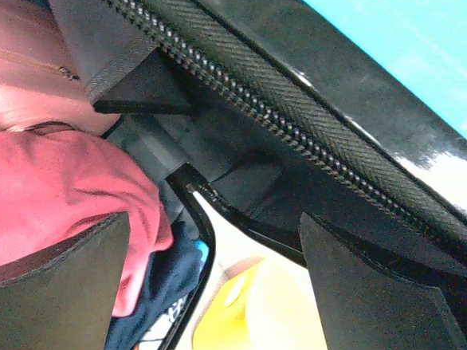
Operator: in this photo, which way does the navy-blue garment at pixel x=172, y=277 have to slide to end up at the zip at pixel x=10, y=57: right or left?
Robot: Left.
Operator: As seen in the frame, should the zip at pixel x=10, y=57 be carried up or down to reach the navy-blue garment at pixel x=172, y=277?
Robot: Down.
